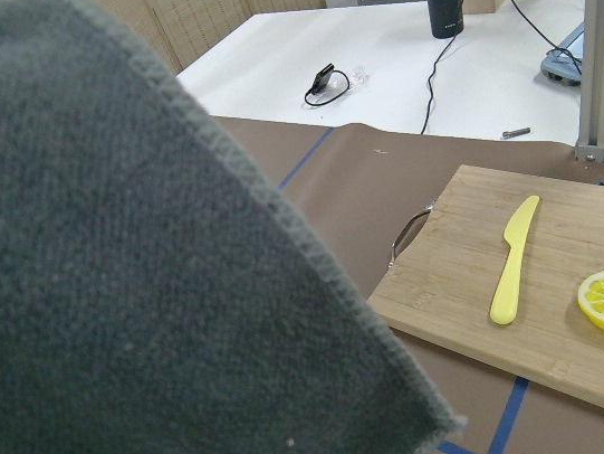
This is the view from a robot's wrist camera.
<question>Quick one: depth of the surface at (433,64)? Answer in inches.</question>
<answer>42.9 inches from the camera.</answer>
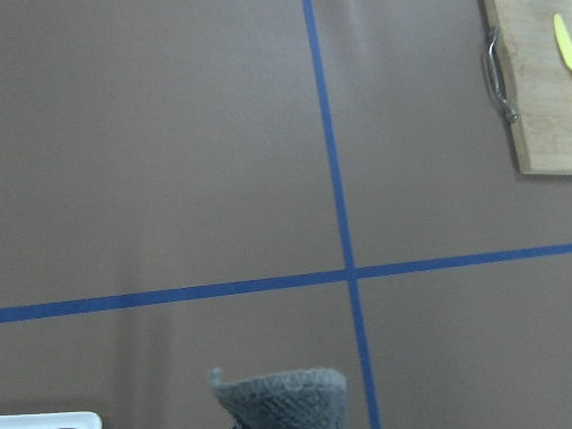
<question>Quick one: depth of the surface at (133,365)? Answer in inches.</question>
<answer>15.4 inches from the camera.</answer>
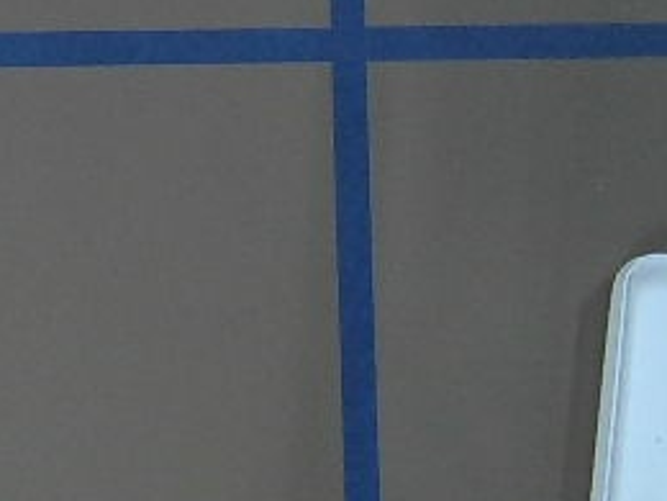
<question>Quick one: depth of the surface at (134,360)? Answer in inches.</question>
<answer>13.1 inches from the camera.</answer>
